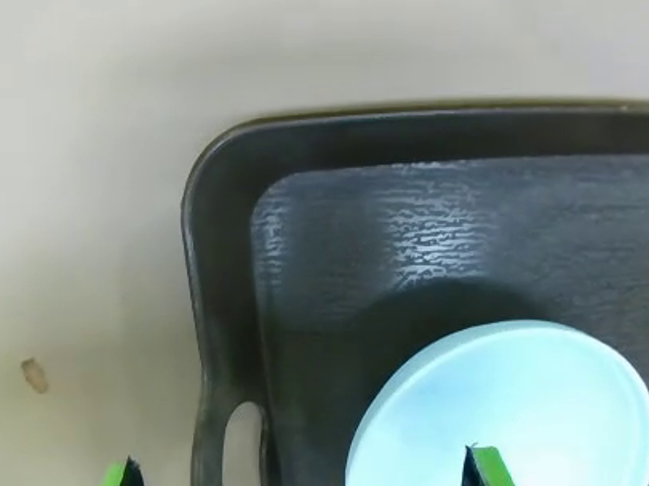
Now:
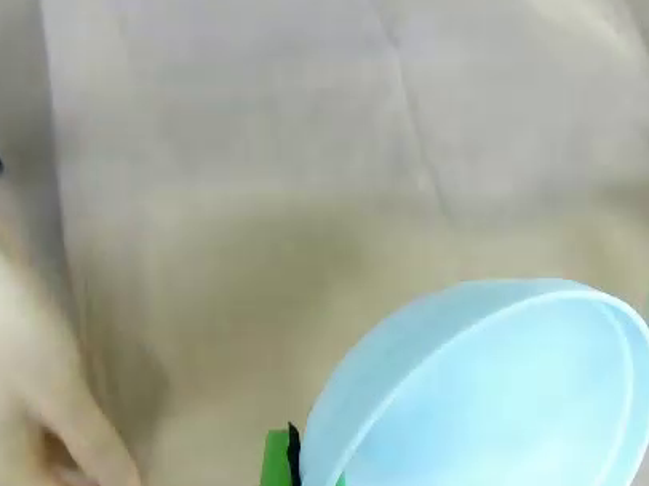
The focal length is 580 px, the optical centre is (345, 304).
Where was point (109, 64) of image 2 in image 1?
[262, 56]
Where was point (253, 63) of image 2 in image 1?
[501, 88]
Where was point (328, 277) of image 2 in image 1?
hidden
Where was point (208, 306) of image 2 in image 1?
hidden
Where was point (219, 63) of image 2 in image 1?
[448, 80]
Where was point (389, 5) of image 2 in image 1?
out of view
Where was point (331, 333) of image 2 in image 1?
out of view
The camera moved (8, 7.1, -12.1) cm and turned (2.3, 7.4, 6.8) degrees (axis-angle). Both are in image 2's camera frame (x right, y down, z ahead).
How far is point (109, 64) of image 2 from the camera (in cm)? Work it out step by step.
In image 1: (262, 56)
Lens distortion: too large to triangulate
Depth by eye ≈ 31.6 cm
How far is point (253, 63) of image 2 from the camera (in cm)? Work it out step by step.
In image 1: (501, 88)
Lens distortion: too large to triangulate
Depth by eye ≈ 33.4 cm
